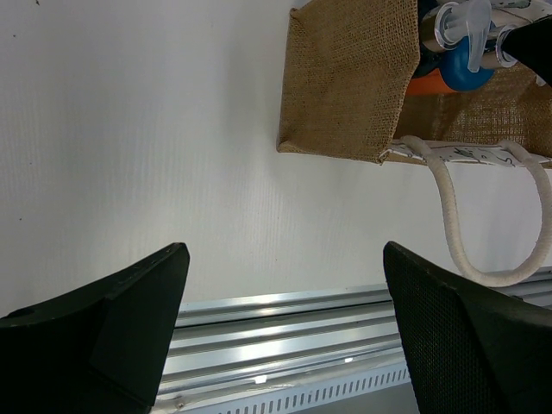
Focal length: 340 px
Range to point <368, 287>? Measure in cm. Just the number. 44.8
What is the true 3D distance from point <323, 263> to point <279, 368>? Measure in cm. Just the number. 14.2
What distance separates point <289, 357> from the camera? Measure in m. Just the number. 0.417
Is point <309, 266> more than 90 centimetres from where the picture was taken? No.
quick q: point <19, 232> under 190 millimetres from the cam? No.
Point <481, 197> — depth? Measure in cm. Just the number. 50.1
